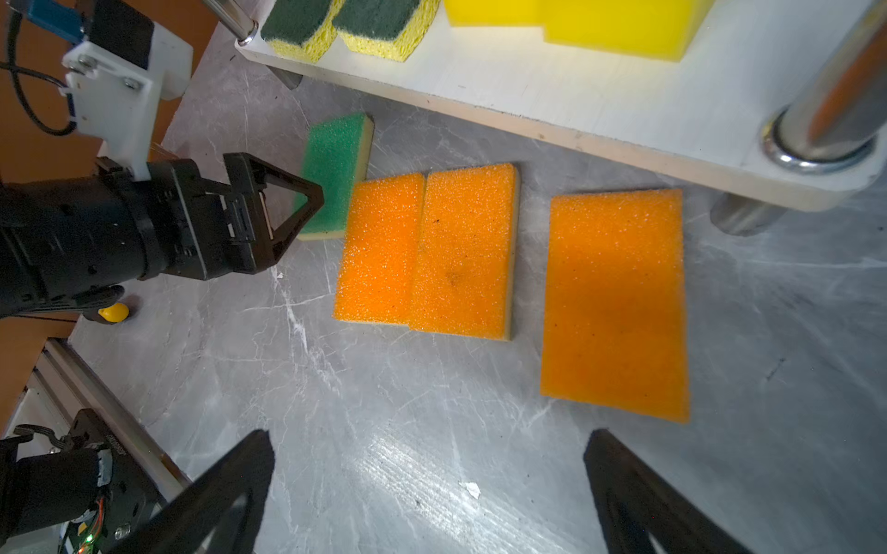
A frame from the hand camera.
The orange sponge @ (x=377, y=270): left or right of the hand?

left

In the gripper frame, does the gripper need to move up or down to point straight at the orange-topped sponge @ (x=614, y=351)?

down

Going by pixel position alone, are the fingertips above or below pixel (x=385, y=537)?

above

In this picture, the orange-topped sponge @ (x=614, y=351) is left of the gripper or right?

right

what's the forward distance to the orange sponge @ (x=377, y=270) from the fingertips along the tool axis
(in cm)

roughly 15.6 centimetres

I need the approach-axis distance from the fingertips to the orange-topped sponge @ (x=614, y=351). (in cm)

roughly 6.7 centimetres

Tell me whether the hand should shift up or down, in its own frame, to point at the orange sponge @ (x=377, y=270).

down

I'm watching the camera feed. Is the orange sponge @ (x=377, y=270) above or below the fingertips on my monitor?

above

